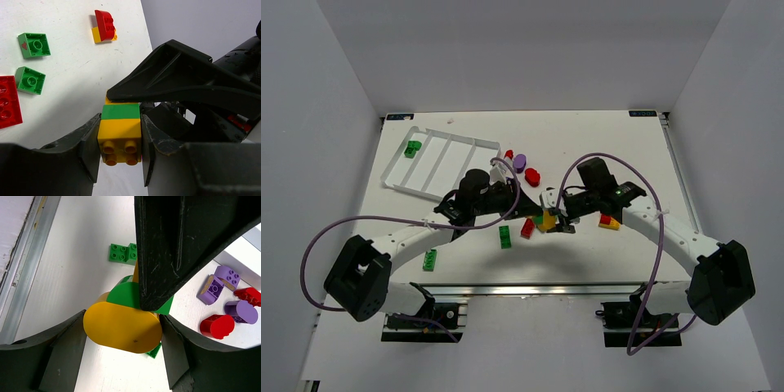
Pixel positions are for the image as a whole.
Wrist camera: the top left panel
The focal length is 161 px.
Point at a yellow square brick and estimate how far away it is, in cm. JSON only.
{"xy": [120, 131], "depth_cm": 11.6}
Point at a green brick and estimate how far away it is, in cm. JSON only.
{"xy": [120, 111], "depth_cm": 13.3}
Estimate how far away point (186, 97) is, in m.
0.132
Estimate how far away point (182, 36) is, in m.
0.614
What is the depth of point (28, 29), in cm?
24.0
